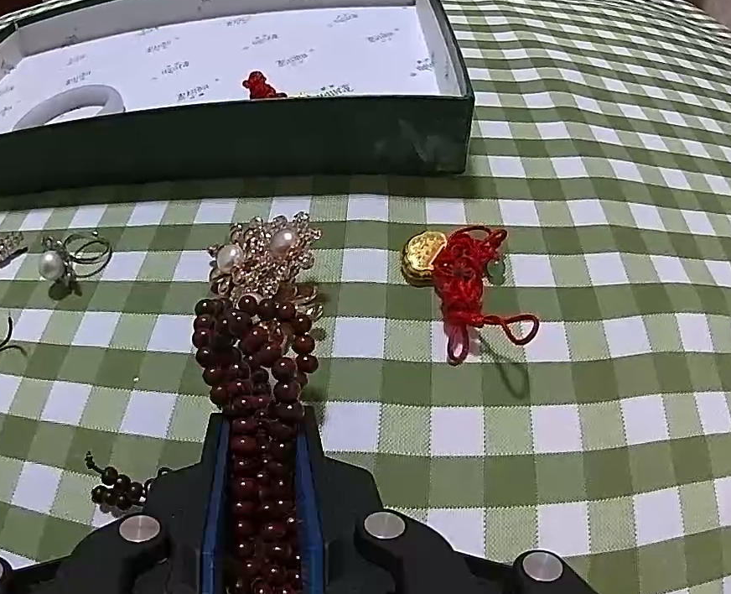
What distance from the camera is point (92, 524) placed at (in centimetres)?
11.2

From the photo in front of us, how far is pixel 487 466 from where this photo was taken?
0.414 feet

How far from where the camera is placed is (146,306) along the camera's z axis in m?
0.160

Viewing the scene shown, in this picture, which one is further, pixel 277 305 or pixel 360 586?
pixel 277 305

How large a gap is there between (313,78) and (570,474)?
22.0cm

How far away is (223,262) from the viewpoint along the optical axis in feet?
0.514

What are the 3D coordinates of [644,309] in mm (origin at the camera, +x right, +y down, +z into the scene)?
(96, 4, 157)

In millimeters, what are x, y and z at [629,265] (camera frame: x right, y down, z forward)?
(97, -11, 169)

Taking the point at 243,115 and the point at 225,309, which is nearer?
the point at 225,309

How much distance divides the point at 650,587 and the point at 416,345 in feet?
0.321

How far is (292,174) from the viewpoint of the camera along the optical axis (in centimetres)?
20.0

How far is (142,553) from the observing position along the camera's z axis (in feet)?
0.212

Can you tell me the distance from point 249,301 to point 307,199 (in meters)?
0.078

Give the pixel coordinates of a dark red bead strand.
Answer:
[256, 377]

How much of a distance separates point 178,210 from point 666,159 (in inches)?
8.84

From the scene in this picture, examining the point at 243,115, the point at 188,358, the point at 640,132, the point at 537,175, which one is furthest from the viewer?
the point at 640,132

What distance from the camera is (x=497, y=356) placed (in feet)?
0.484

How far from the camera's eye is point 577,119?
0.755ft
